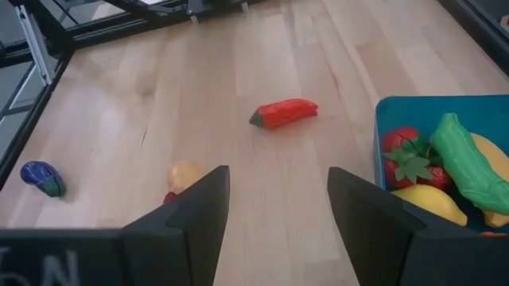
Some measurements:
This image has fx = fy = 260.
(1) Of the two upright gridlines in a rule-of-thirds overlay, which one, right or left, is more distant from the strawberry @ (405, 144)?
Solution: Left.
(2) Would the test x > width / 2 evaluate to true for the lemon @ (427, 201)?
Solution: Yes.
